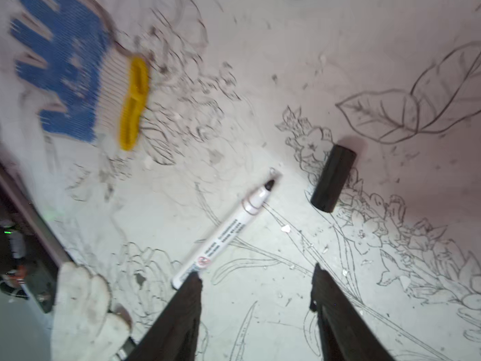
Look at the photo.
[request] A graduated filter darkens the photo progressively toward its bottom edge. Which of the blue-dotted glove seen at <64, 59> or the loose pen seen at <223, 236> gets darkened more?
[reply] the loose pen
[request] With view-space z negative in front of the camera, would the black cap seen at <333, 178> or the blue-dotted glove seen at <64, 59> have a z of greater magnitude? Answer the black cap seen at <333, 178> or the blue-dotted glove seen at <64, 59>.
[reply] the blue-dotted glove
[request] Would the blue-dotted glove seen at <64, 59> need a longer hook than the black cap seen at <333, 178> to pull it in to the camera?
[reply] yes
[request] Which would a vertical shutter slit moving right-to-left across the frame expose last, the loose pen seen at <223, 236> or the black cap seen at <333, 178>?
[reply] the loose pen
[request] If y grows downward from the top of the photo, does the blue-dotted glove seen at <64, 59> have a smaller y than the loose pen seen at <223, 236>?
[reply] yes
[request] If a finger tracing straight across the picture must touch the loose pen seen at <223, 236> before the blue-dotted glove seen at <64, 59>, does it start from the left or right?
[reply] right
